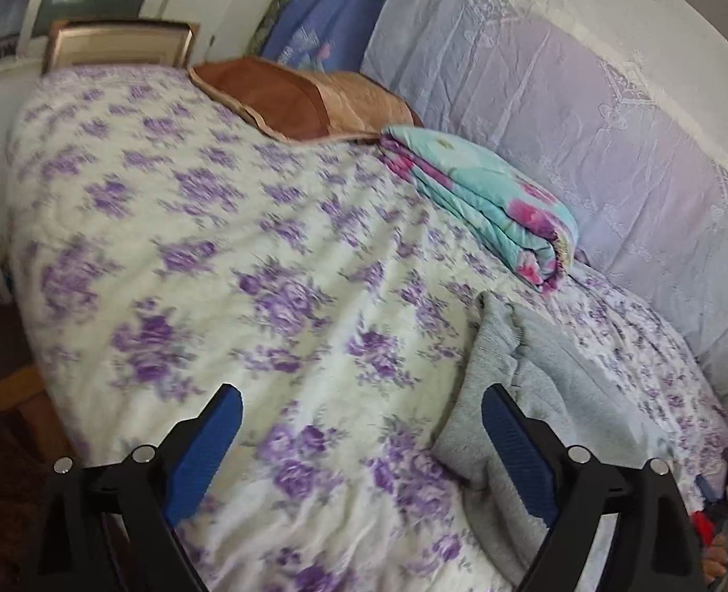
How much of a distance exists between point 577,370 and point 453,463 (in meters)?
0.208

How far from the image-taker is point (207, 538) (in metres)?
0.094

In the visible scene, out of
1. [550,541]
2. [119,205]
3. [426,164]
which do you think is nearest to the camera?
[550,541]

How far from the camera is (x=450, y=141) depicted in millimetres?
633

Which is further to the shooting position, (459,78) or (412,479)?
(459,78)

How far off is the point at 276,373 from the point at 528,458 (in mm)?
133

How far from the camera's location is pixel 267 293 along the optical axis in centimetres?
20.5

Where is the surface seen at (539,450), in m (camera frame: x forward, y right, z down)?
(0.071, 0.048, 0.042)

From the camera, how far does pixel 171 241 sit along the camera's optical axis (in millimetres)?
193

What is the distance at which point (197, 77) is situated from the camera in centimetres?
47.2

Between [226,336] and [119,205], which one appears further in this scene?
[119,205]

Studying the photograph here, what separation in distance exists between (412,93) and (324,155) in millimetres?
620

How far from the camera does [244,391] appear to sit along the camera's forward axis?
0.489ft

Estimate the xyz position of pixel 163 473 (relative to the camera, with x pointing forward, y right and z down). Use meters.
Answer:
(0.059, -0.049, 0.043)

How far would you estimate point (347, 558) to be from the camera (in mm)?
114

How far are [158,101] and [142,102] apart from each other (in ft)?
0.101

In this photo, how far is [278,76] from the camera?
48.0cm

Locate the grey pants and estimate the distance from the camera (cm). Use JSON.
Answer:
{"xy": [546, 394], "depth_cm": 24.2}
